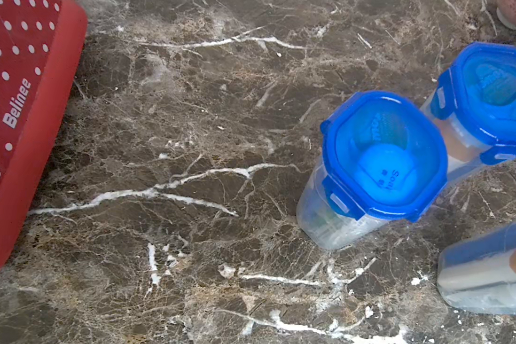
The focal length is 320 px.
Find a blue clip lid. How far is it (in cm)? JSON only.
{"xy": [384, 146], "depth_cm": 20.6}
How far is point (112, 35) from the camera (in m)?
0.367
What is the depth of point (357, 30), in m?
0.422
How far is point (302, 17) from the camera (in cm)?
41.4
